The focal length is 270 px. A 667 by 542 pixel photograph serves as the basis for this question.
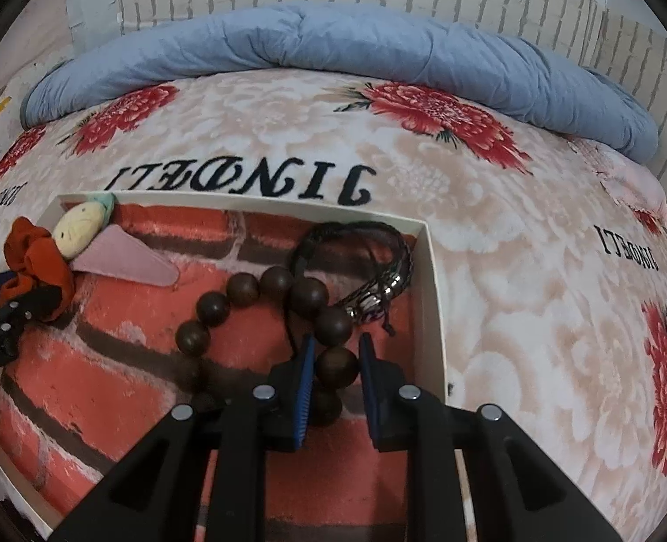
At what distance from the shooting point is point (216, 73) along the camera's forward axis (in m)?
0.409

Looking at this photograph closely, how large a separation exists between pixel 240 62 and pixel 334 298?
515mm

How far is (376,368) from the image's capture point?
89mm

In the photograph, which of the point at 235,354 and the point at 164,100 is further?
the point at 164,100

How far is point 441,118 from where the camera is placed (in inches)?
12.82

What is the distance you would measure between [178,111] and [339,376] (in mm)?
406

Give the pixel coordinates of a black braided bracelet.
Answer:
(378, 263)

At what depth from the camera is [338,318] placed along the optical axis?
12.7cm

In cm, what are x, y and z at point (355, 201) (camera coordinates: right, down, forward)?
(1.7, -5.5, 20.9)

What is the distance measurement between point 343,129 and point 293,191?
114 mm

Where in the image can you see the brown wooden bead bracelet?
(242, 289)

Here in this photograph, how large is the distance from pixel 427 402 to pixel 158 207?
0.197 metres

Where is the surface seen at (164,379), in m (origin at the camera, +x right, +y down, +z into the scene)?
(-0.092, 0.060, 0.119)

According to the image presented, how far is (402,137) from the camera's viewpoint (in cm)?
26.3

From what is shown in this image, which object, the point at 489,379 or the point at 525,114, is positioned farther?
the point at 525,114

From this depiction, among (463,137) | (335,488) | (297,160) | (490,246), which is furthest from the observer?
(463,137)

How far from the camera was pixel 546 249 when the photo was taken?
7.54 inches

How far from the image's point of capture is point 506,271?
17.3 cm

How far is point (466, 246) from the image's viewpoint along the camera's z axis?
0.186m
